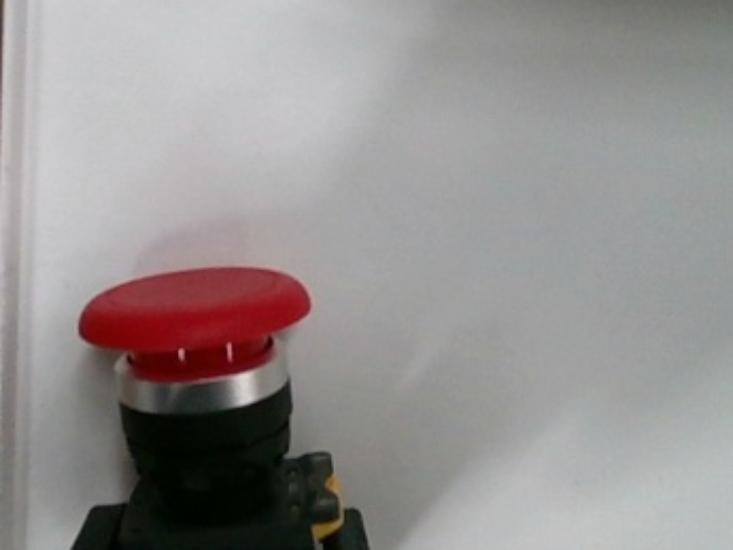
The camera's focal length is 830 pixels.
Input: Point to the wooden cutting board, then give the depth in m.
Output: no wooden cutting board in this image
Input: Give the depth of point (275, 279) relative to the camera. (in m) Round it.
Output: 0.15
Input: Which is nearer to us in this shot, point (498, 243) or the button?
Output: button
